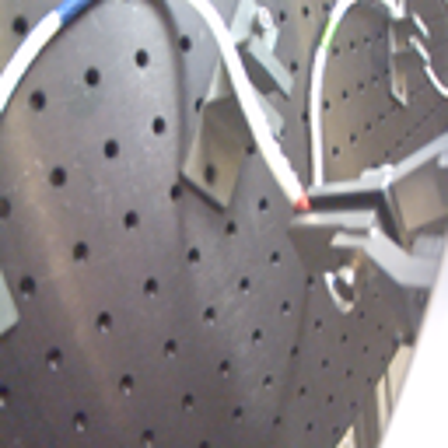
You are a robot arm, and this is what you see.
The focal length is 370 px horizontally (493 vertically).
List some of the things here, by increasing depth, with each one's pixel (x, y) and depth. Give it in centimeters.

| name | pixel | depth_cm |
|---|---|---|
| white cable | [40, 36] | 12.3 |
| gray metal bracket | [211, 162] | 17.6 |
| white cable | [316, 99] | 22.2 |
| gray metal bracket | [407, 36] | 29.4 |

